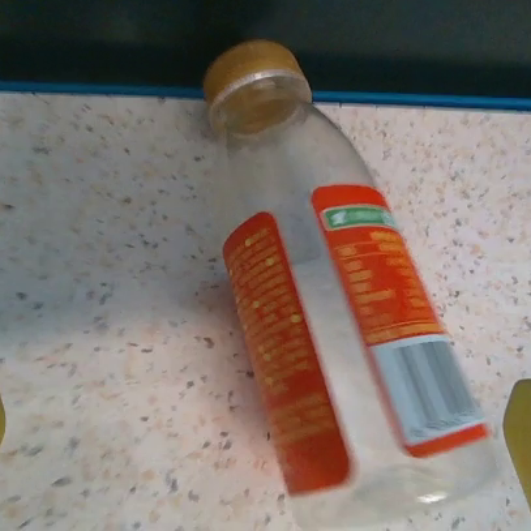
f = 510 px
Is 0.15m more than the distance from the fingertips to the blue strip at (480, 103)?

No.

